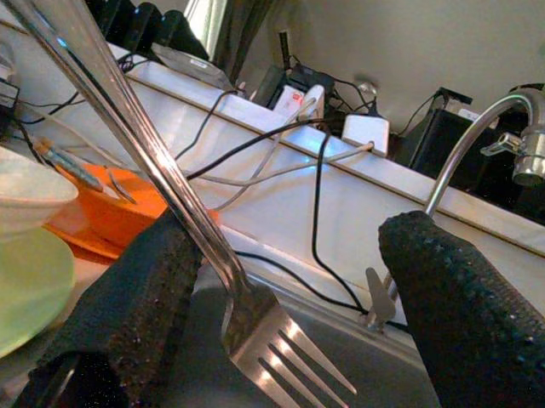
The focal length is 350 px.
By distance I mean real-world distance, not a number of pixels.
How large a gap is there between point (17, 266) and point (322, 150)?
1.150 ft

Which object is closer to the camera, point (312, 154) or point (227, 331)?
point (227, 331)

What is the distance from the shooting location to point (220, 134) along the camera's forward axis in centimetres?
55.5

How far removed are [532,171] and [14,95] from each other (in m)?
0.713

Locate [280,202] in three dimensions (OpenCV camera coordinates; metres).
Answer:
(0.014, 0.007, 0.547)

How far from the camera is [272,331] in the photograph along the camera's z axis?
106 mm

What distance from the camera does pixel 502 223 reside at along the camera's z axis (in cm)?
49.3

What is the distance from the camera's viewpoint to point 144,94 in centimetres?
57.6

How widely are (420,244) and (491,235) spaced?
0.523 m

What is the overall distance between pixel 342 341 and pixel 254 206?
0.238 meters

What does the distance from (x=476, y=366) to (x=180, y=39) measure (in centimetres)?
69.7

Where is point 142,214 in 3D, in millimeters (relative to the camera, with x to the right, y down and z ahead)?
(-122, 16, 322)

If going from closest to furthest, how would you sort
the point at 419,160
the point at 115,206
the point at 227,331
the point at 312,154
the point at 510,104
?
1. the point at 227,331
2. the point at 115,206
3. the point at 510,104
4. the point at 312,154
5. the point at 419,160

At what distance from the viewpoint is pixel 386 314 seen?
451 millimetres

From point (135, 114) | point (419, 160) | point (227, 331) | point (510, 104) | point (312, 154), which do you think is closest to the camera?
point (135, 114)

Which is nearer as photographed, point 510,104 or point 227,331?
point 227,331

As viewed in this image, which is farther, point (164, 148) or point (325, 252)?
point (325, 252)

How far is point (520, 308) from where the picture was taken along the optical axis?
0.199 feet

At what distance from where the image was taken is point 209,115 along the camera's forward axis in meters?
0.540

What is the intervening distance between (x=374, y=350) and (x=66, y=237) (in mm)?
384

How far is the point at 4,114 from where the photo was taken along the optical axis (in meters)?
0.550

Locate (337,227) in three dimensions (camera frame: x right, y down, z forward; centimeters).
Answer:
(10.4, 4.7, 54.2)

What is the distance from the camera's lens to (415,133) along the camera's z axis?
0.687m
